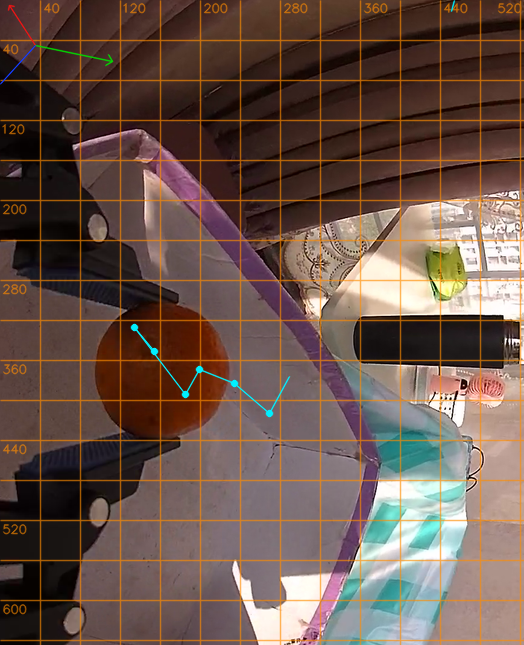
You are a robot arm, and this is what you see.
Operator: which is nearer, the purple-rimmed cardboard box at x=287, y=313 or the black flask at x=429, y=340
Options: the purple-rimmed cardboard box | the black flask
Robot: the purple-rimmed cardboard box
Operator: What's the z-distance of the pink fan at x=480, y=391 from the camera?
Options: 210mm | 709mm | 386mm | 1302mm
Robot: 709mm
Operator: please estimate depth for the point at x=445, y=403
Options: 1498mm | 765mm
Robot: 765mm
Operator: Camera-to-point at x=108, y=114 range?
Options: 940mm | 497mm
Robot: 497mm
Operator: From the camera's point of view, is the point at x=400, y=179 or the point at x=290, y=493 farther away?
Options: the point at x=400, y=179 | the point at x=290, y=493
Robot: the point at x=400, y=179
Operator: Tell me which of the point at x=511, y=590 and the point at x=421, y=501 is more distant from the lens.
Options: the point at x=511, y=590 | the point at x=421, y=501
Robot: the point at x=511, y=590
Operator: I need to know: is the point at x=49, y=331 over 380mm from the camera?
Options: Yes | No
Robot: No
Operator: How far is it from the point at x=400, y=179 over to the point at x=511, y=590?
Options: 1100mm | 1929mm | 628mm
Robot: 1100mm
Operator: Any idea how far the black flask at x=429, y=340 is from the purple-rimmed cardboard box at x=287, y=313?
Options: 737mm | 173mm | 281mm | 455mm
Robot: 281mm
